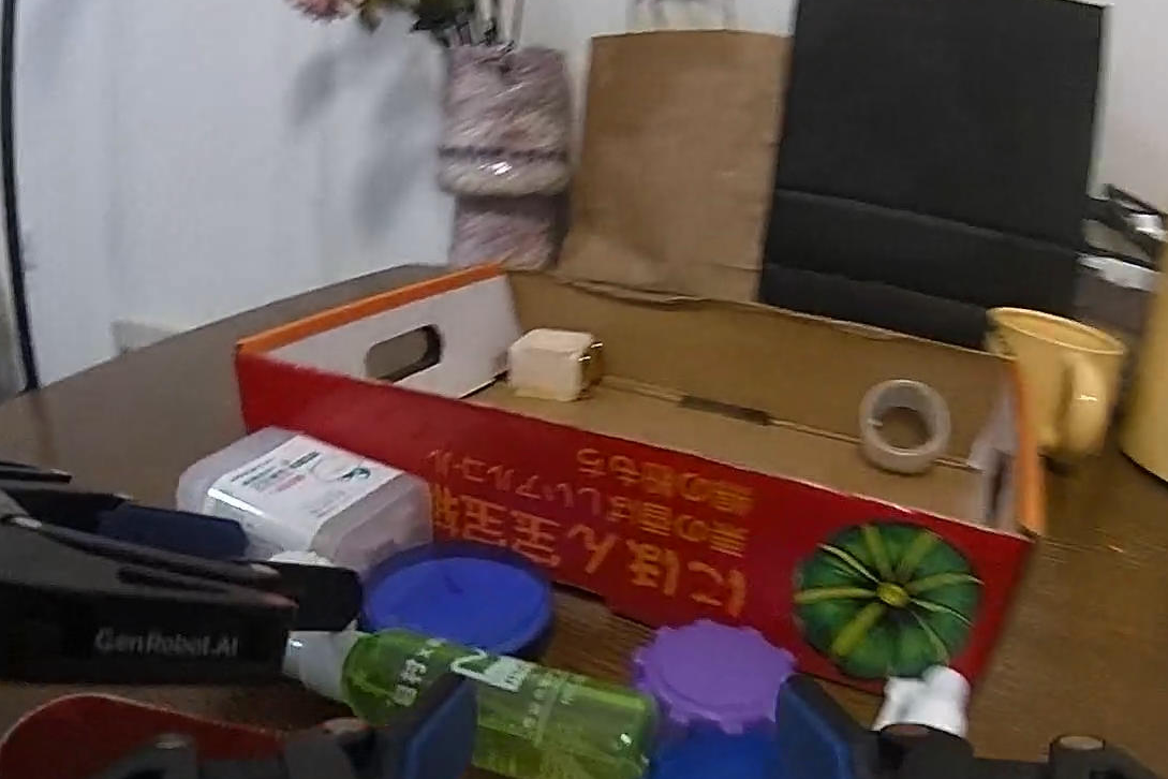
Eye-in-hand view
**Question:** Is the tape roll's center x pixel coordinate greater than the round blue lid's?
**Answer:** yes

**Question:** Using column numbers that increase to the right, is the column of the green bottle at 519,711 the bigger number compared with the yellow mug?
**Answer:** no

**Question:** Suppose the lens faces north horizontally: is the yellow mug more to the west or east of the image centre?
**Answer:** east

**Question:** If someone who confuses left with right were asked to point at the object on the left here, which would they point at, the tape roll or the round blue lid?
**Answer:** the tape roll

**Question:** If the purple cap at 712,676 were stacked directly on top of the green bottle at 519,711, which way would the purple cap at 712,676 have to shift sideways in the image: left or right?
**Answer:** left

